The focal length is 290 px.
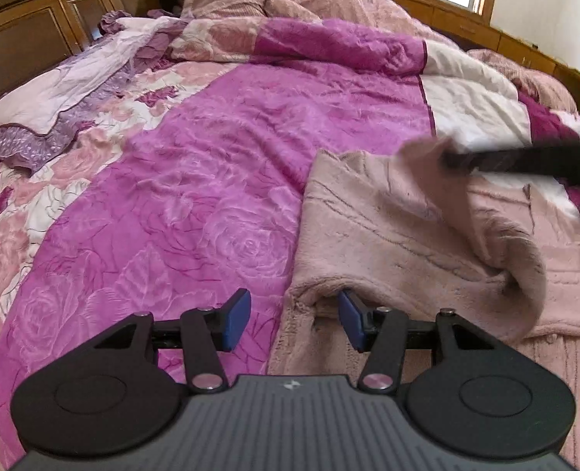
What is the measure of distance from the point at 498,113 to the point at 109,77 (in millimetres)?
842

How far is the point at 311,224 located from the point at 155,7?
1.478m

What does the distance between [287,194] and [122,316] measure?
178mm

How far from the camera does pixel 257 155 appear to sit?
311 millimetres

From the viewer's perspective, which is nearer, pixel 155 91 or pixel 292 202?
pixel 292 202

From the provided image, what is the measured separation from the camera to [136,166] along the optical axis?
0.959 ft

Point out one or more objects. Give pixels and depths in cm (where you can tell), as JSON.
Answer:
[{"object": "pink blanket", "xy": [309, 5]}, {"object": "lilac cloth", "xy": [62, 98], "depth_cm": 35.1}, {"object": "cream panel", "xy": [471, 98], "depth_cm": 49.0}, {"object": "pale pink knitted sweater", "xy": [375, 233], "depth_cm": 22.6}, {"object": "magenta rose-patterned bedspread", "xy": [201, 187], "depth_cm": 27.3}, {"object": "wooden headboard", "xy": [43, 28]}]

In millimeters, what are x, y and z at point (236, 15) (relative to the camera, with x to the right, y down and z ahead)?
(-160, -646, 660)

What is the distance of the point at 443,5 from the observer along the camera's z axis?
1.490 metres

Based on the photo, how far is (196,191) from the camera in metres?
0.269

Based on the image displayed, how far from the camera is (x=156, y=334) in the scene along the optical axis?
0.088m

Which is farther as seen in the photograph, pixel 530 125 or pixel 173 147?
pixel 530 125

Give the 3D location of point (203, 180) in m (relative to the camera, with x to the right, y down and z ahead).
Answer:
(-0.087, -0.056, 0.281)

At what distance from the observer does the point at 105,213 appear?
9.49 inches

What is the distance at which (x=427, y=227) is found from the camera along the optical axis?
0.768 feet

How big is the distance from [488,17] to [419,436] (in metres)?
3.035

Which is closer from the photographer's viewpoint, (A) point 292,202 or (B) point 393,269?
(B) point 393,269

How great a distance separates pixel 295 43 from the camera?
0.527 metres
